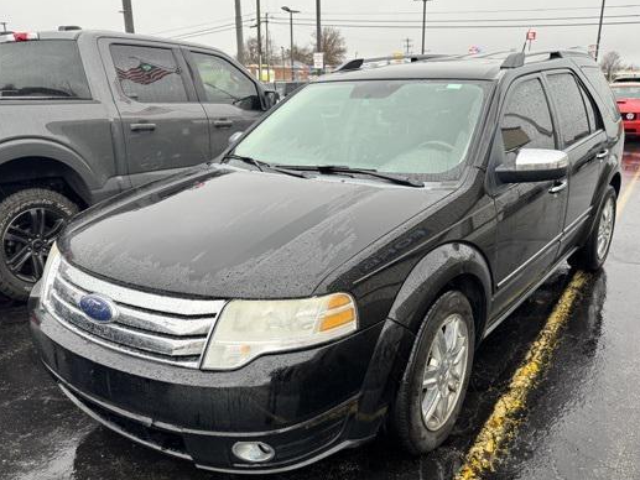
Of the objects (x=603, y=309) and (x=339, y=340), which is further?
(x=603, y=309)

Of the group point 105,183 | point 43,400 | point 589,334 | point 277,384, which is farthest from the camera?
point 105,183

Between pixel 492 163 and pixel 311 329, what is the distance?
1459 millimetres

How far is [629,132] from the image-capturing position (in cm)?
1497

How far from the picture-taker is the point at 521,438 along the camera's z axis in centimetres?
281

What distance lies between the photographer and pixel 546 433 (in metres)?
2.85

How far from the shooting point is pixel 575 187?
13.5ft

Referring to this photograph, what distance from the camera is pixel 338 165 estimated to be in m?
3.18

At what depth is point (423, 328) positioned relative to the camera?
96.3 inches

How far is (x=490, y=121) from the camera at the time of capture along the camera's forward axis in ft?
10.2

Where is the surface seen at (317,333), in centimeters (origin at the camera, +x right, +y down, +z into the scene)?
(-1, 33, 210)

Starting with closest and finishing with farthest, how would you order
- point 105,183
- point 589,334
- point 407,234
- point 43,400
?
point 407,234 → point 43,400 → point 589,334 → point 105,183

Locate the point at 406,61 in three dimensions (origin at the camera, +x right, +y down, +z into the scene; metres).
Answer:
(0.61, -1.25, 4.16)

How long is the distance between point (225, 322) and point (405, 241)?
0.80 m

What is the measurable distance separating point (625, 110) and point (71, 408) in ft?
49.1

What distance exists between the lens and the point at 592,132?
4556mm

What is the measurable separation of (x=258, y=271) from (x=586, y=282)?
3.76 metres

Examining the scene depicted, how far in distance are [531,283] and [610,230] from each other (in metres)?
2.21

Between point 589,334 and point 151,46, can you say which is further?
point 151,46

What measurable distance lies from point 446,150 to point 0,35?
14.5ft

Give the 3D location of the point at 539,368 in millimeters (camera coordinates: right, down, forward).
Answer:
(1330, 777, 3509)

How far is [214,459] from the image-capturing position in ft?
7.04

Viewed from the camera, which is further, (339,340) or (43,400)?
(43,400)
